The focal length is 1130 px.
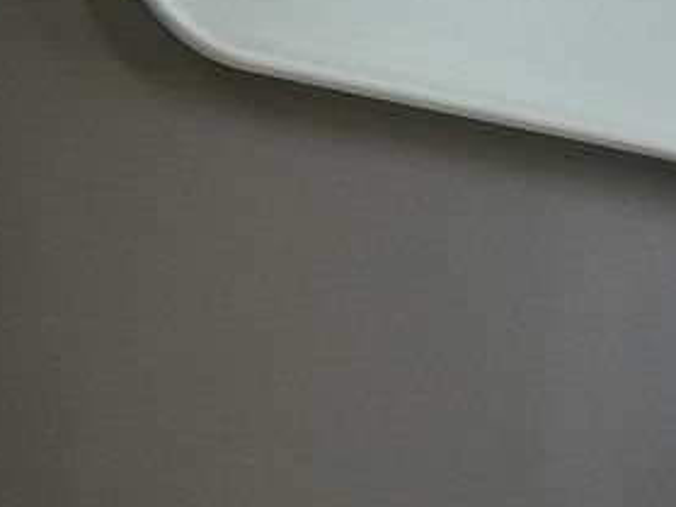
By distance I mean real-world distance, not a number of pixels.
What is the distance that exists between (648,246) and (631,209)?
11 mm

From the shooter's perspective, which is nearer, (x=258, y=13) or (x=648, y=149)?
(x=258, y=13)

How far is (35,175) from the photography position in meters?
0.264

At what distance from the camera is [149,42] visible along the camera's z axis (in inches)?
10.95

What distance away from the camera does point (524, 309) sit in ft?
0.987

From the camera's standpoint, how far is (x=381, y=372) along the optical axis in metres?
0.284

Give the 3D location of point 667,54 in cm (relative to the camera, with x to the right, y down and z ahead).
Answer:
(9.4, -5.6, 32.8)

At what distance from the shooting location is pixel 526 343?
0.982 ft

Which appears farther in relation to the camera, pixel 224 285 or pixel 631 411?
pixel 631 411

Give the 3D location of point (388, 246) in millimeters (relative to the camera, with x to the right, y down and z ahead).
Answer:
(13, -2, 291)

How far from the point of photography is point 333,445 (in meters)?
0.276

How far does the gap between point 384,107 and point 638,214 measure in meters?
0.080

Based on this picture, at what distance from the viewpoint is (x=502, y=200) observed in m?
0.304

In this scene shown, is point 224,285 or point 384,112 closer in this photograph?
point 224,285

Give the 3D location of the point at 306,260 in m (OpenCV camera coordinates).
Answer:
(-0.008, 0.002, 0.282)

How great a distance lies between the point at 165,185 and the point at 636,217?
13.2 cm

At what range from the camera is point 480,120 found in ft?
1.001

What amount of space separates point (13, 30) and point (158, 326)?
7.5 cm

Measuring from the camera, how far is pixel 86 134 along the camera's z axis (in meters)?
0.269

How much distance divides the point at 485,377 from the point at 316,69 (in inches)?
3.52
